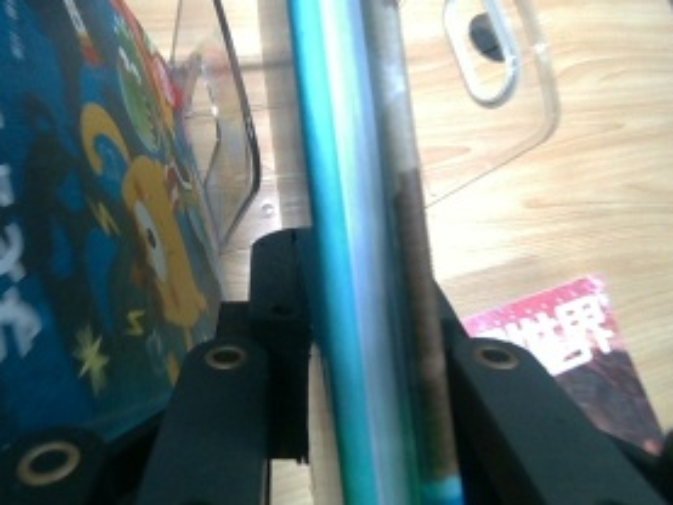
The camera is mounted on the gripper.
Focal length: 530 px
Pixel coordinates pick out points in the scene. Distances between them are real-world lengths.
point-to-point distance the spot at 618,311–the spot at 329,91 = 469 mm
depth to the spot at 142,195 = 212 mm
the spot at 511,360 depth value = 79 mm
